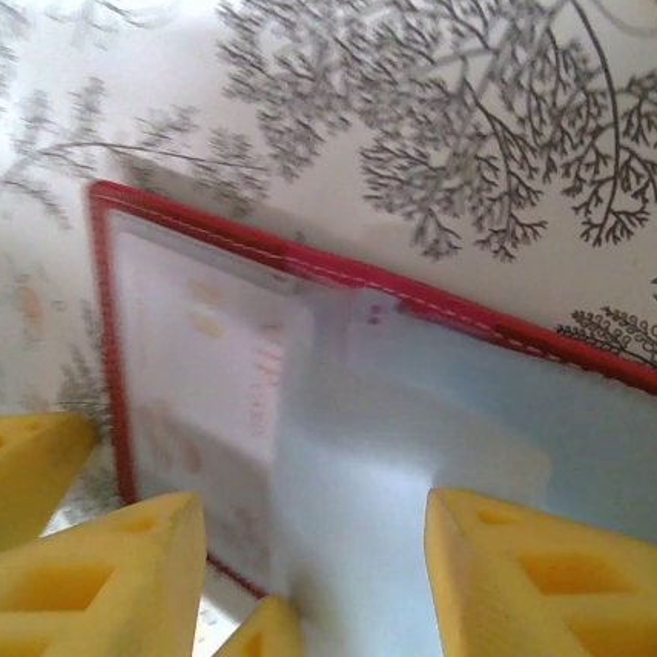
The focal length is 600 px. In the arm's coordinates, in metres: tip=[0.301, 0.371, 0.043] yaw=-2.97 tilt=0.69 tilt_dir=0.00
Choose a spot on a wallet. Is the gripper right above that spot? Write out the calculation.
Wallet: pixel (309, 387)
Spot straight below the gripper: (392, 450)
Offset right in the picture ≈ -0.019 m
Offset up in the picture ≈ 0.006 m
Picture right, in the arm's axes = (cos(yaw), sin(yaw)) = (cos(-2.97), sin(-2.97)) = (-0.985, -0.171)
Picture up, in the arm's axes = (-sin(yaw), cos(yaw)) = (0.171, -0.985)
Move = offset right × picture right + offset up × picture up = -0.019 × (-0.985, -0.171) + 0.006 × (0.171, -0.985) = (0.020, -0.003) m
Goal = tip + move = (0.301, 0.371) + (0.020, -0.003) = (0.321, 0.368) m
Distance to move = √(0.020² + (-0.003)²) = 0.02022 m
Lined up (within 0.02 m)? 0.02022 ≥ 0.02, so no
